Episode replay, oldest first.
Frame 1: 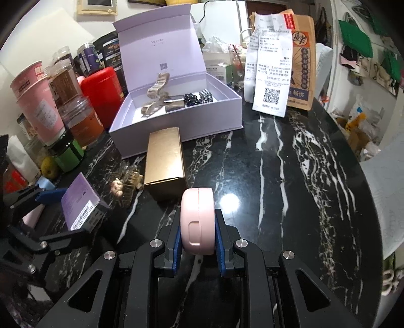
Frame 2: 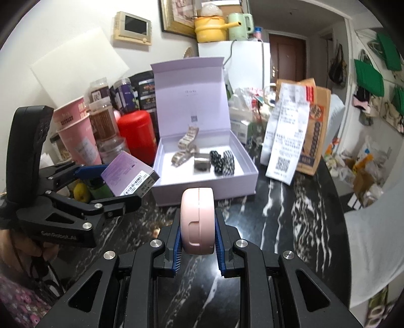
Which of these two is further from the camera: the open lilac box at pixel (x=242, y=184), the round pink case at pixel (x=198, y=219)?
The open lilac box, it's more distant.
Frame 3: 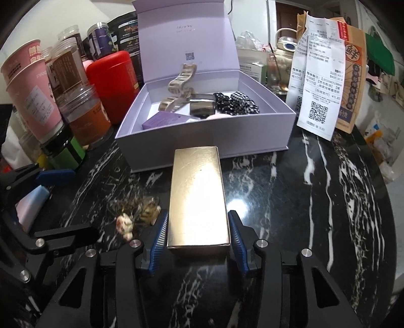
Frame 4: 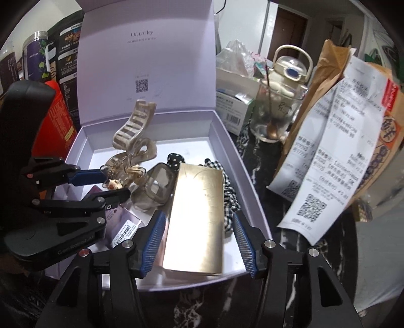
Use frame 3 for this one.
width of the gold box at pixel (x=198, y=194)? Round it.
Probably around 4 cm.
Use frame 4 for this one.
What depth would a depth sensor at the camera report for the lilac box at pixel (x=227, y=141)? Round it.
Maybe 20 cm.
